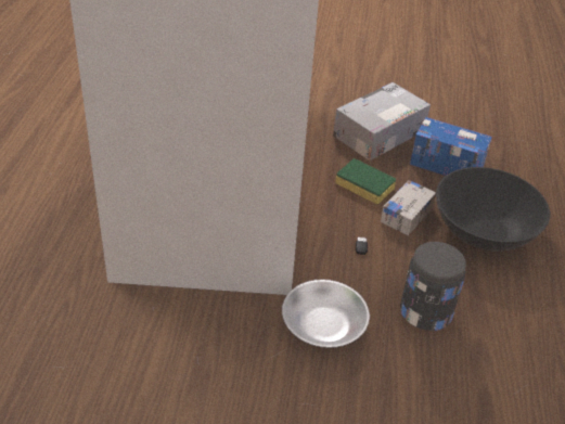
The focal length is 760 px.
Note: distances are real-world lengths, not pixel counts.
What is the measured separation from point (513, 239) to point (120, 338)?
66.7cm

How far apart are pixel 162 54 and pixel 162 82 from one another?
4.0cm

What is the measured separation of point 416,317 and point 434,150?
0.392m

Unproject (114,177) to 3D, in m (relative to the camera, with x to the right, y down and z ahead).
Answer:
(-0.228, -0.047, 1.039)

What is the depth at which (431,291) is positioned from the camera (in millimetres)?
1081

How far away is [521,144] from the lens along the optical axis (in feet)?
4.962

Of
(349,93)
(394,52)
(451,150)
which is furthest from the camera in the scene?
(394,52)

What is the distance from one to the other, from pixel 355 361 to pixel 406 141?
0.555 m

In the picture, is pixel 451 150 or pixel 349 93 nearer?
pixel 451 150

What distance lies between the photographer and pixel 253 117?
0.963 metres

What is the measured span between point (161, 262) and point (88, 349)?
161mm

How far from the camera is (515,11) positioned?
1954 millimetres

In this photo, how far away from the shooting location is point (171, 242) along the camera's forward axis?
111.6cm

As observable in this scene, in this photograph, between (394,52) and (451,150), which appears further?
(394,52)

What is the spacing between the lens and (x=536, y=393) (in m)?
1.068

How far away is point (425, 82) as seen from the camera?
1.666 metres

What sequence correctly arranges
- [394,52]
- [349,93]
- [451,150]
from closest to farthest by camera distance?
[451,150] → [349,93] → [394,52]

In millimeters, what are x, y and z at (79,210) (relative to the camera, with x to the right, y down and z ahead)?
(-342, -2, 1296)

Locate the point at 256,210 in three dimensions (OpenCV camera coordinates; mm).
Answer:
(-36, -2, 1068)

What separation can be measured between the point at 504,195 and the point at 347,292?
1.239ft

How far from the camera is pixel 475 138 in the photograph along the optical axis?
4.579 feet

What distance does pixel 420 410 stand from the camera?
103.7 cm
